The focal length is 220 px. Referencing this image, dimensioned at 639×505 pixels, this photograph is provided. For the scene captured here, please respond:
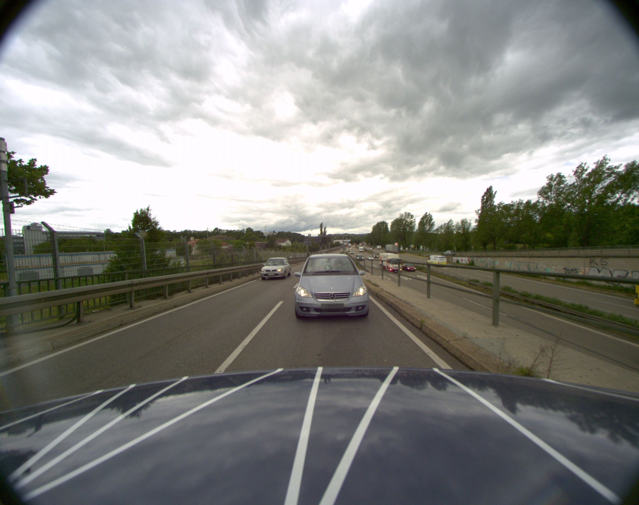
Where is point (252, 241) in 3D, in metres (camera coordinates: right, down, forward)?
(-8.19, -1.66, 27.09)

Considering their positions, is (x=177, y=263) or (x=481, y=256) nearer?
(x=177, y=263)

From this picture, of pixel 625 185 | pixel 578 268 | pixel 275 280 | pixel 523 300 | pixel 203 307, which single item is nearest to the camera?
pixel 203 307

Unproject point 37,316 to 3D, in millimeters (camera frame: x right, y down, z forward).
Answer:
(-5167, 1128, 4099)

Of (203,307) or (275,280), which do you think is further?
(275,280)

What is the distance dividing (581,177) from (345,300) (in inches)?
2572

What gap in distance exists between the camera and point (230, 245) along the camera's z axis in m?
15.3

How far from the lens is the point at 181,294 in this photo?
923 cm

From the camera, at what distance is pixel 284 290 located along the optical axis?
10660 mm

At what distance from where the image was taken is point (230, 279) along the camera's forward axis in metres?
12.8

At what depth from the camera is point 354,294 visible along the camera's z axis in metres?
5.29

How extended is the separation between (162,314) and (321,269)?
194 inches

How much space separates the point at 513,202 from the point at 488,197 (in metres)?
19.2

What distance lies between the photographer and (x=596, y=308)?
20.6 meters

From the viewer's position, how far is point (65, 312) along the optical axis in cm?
452

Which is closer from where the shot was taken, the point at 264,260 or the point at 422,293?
the point at 264,260

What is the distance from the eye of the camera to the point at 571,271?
31320 millimetres

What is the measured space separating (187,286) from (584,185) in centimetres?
6947

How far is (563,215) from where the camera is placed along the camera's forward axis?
42182mm

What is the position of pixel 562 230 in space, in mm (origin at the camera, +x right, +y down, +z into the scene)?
(53560, -5343, 49763)

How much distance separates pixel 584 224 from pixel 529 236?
7.91 metres

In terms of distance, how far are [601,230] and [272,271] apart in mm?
61167

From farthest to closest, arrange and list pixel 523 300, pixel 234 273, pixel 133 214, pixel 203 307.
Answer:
pixel 523 300 → pixel 234 273 → pixel 133 214 → pixel 203 307
